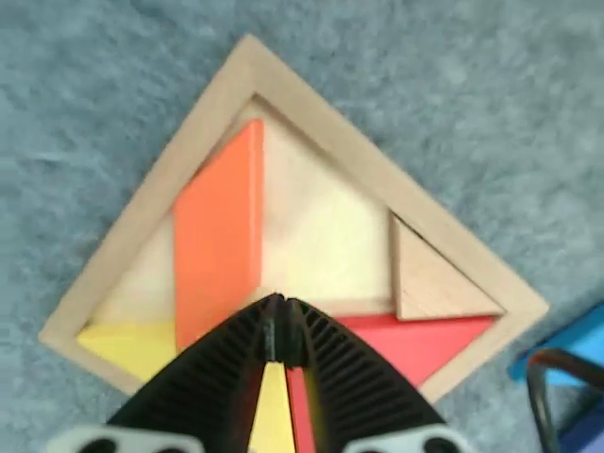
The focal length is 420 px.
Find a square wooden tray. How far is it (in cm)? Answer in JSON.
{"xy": [377, 180], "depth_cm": 12.2}
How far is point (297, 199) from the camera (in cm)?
12.9
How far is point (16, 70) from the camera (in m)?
0.118
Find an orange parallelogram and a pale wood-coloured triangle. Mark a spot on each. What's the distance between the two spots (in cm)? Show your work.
Orange parallelogram: pixel (220, 236), depth ≈ 12.9 cm
Pale wood-coloured triangle: pixel (430, 282), depth ≈ 13.2 cm
Offset across the image ≈ 6.6 cm
Depth offset = 13.2 − 12.9 = 0.3 cm
Straight-line distance = √(offset across the image² + depth offset²) = √(6.6² + 0.3²) = 6.6 cm
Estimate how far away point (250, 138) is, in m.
0.118
